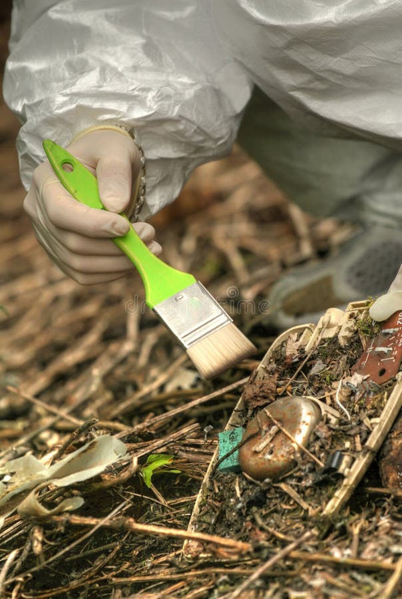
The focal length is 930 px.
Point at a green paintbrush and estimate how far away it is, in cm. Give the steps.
Pixel: (165, 285)
Edge pixels: (45, 141), (233, 363)
Apparent span = √((233 - 45)² + (363 - 141)²) = 291 px
Real span ≈ 19.6 cm
Distance from the camera = focal length × real span / apparent span = 930 × 19.6 / 291 = 62.6 cm
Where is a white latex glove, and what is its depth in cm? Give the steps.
Pixel: (82, 221)
Edge pixels: (77, 281), (104, 128)
Apparent span = √((104 - 77)² + (281 - 128)²) = 155 px
Real span ≈ 11.9 cm
Distance from the camera = focal length × real span / apparent span = 930 × 11.9 / 155 = 71.4 cm
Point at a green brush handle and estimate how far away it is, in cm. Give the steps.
Pixel: (130, 241)
Edge pixels: (44, 140), (174, 293)
Apparent span = √((174 - 44)² + (293 - 140)²) = 201 px
Real span ≈ 14.4 cm
Distance from the camera = focal length × real span / apparent span = 930 × 14.4 / 201 = 66.6 cm
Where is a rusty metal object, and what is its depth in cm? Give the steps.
Pixel: (274, 440)
Edge pixels: (247, 474), (309, 399)
Apparent span = √((309 - 247)² + (474 - 399)²) = 97 px
Real span ≈ 5.9 cm
Distance from the camera = focal length × real span / apparent span = 930 × 5.9 / 97 = 56.6 cm
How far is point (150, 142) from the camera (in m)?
0.786
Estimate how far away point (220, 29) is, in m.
0.790
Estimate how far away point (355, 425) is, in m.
0.554
